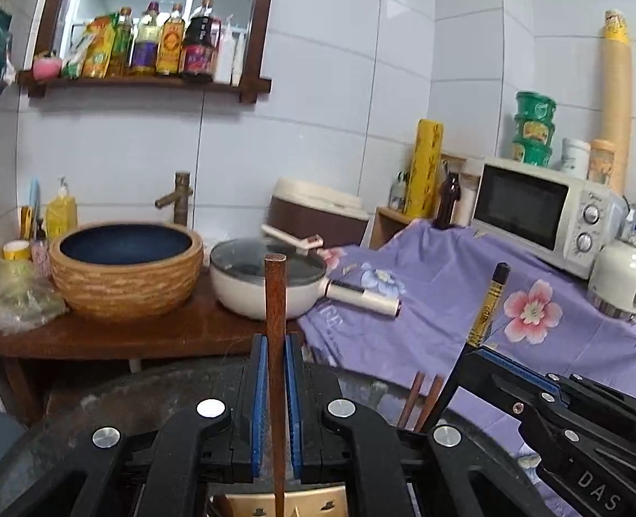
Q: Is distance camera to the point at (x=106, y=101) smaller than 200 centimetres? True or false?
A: true
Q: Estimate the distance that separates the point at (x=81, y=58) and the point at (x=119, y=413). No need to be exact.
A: roughly 86 centimetres
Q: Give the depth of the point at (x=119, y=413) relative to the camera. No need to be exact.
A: 42 centimetres, roughly.
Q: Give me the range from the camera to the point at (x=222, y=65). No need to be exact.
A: The camera is 82 centimetres from the point at (x=222, y=65).
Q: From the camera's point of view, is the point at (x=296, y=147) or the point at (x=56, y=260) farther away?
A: The point at (x=296, y=147).
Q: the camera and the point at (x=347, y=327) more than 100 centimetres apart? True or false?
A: false
